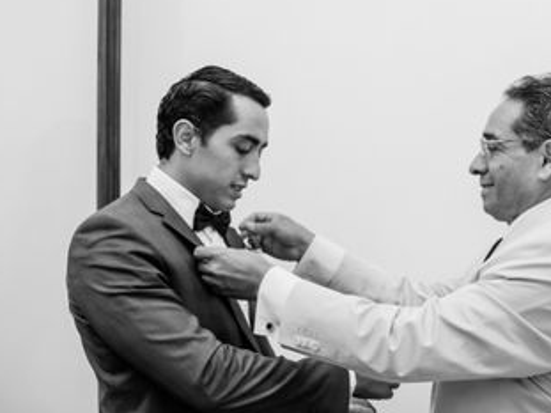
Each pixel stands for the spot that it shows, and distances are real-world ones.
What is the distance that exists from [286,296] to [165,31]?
156 cm

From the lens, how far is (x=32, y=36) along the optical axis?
101 inches

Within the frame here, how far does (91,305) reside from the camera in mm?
1633

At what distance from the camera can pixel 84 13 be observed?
111 inches

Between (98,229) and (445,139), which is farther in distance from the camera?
(445,139)

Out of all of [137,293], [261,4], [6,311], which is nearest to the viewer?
[137,293]

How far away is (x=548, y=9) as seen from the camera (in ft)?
8.40

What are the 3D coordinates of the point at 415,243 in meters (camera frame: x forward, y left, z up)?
(2.67, -0.42, -0.11)

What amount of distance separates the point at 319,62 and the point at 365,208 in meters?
0.48

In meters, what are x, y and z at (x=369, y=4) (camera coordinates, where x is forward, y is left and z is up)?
(2.77, -0.29, 0.62)

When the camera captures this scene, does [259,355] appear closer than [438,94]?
Yes

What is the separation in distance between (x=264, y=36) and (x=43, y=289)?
3.40 ft

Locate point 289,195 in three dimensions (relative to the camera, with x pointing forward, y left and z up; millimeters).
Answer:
(2837, -46, 33)

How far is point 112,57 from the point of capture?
2908mm

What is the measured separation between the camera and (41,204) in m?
2.56

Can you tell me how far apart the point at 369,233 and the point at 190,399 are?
1250 millimetres

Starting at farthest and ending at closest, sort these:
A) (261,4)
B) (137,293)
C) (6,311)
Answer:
1. (261,4)
2. (6,311)
3. (137,293)

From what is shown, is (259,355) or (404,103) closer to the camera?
(259,355)

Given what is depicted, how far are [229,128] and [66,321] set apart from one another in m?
1.11

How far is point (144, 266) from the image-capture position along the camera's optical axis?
163 cm

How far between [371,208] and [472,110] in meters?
0.42

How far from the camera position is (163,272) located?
66.2 inches

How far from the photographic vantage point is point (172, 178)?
1.86 meters
